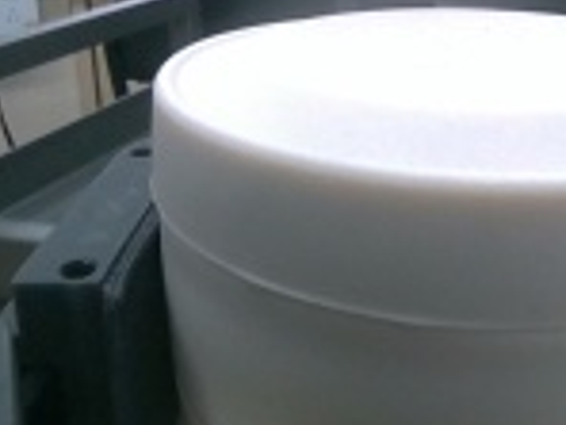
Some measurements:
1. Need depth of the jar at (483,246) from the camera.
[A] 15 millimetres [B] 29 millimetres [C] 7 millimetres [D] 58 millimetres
D
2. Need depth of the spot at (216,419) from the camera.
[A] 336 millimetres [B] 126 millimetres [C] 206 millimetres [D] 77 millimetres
D
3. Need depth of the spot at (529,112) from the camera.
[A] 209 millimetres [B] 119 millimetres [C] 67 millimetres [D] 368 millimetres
C
